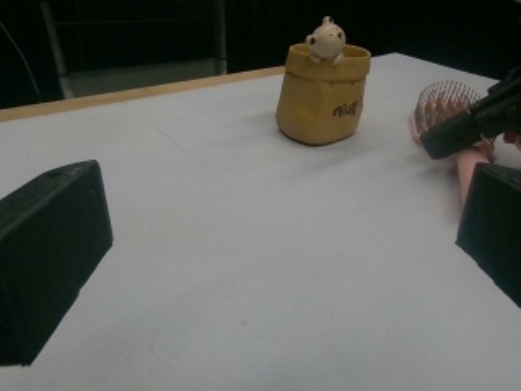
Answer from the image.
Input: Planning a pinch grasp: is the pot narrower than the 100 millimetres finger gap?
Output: Yes
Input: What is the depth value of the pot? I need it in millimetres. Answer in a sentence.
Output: I'd say 306 millimetres.
